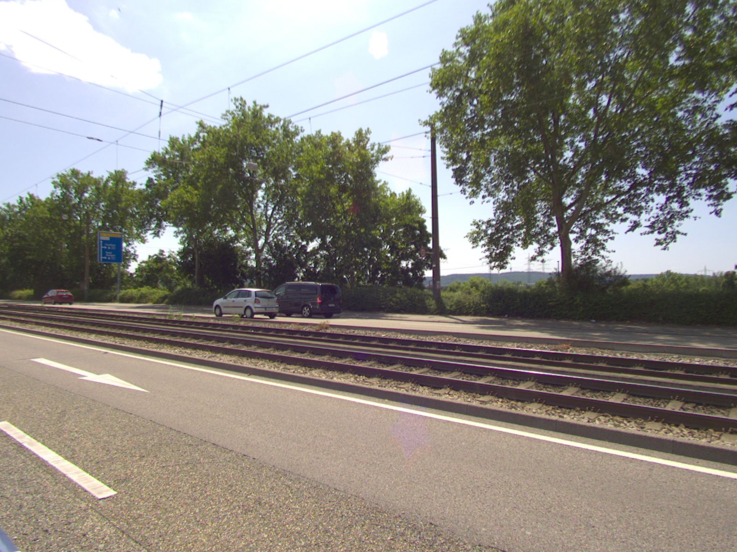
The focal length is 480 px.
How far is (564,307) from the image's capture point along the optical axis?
78.7 feet

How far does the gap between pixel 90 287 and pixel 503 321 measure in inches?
2512

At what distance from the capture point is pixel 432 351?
12.3m

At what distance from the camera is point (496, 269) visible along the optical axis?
92.0 ft

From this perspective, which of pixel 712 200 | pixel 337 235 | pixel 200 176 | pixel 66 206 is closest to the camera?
pixel 712 200

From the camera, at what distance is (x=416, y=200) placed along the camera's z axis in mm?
33375

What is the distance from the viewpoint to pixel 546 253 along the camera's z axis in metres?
28.8

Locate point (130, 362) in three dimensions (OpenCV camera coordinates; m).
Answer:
(-5.01, 1.76, 9.89)

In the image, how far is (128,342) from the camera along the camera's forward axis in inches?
539

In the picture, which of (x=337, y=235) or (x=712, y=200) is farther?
(x=337, y=235)

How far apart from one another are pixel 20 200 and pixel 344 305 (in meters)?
53.6

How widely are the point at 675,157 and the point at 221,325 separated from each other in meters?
24.3

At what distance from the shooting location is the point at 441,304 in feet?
93.6

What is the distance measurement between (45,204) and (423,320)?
186ft

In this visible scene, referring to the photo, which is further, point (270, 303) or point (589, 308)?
point (589, 308)

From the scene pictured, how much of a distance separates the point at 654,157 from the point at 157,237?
141 feet

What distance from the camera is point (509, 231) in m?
28.2

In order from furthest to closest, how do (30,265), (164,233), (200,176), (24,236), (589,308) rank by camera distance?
(30,265)
(24,236)
(164,233)
(200,176)
(589,308)

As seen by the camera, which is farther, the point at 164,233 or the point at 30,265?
the point at 30,265

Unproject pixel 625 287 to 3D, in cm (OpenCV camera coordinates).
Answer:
(1283, 54, 2440)

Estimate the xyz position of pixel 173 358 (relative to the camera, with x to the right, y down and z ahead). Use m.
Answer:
(-4.02, 1.66, 9.74)

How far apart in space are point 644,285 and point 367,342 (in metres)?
16.1

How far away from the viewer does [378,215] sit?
35.0 metres
